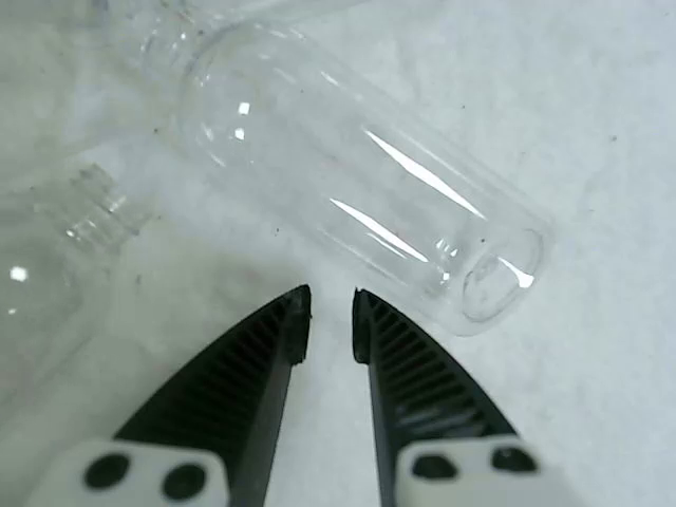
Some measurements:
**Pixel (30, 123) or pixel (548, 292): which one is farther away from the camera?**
pixel (548, 292)

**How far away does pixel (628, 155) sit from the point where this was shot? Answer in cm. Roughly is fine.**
~17 cm

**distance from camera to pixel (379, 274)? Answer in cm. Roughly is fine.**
~15 cm

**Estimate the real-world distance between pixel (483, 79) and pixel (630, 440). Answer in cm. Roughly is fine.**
~13 cm

